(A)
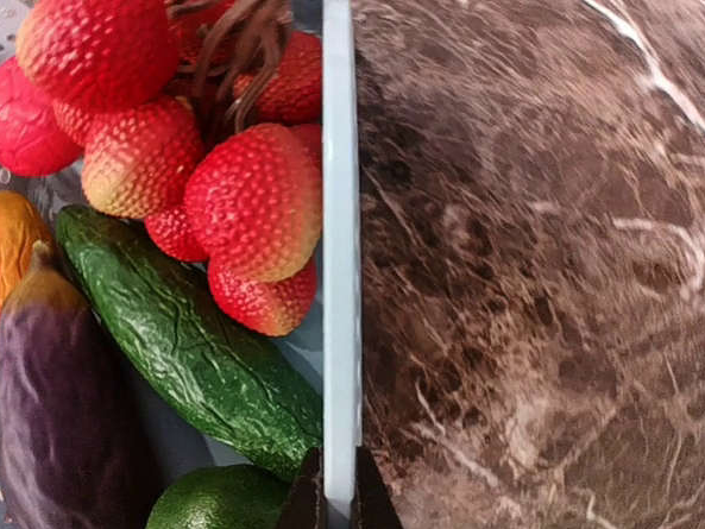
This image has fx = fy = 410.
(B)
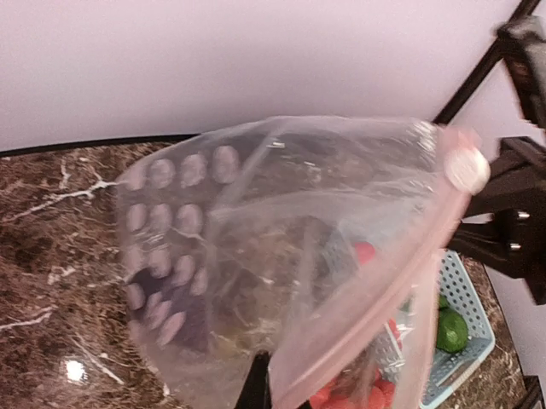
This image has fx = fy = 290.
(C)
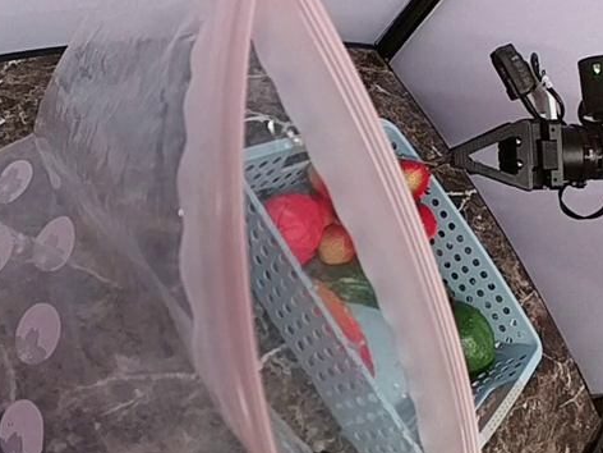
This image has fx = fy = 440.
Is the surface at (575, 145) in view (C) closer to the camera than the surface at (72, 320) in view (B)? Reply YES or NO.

NO

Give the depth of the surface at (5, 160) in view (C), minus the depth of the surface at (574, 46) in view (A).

6.7 in

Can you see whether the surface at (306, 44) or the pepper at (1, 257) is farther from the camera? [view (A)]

the pepper at (1, 257)

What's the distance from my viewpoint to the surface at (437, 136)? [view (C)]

~25.7 in

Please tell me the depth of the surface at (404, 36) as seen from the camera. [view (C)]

~28.3 in

